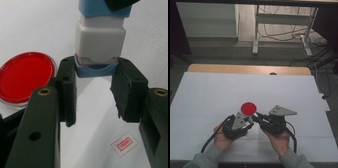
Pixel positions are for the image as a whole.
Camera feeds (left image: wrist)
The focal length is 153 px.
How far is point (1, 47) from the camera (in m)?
0.24
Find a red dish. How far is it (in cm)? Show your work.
Location: (24, 77)
Edges: (0, 100), (44, 53)
Size in pixels = sqrt((44 - 0)**2 + (100 - 53)**2) = 64 px
Real size ~ 7.7 cm
Depth = focal length * real size / size in pixels = 153 * 7.7 / 64 = 18.4 cm
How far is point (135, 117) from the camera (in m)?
0.09
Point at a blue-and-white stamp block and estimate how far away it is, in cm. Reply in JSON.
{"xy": [100, 38], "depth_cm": 8.9}
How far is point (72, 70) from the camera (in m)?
0.10
